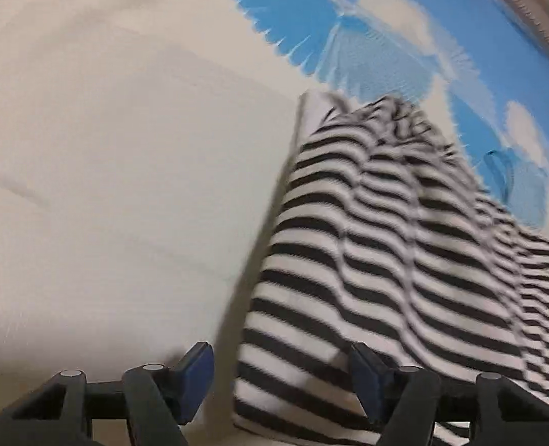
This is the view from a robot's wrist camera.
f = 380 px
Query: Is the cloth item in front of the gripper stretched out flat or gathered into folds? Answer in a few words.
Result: Gathered into loose folds
Query: I want to know how far the spot at (67, 174) is from the camera.
Result: About 165 mm.
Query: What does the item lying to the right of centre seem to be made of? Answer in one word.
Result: Fabric
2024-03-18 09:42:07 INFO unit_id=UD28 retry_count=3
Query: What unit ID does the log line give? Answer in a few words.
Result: UD28
Query: Does the spot at (18, 224) or the spot at (58, 107) sit farther from the camera?
Result: The spot at (58, 107).
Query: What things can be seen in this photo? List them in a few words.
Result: Striped cloth, pale surface, blue-and-white patterned material, black gripper fingers
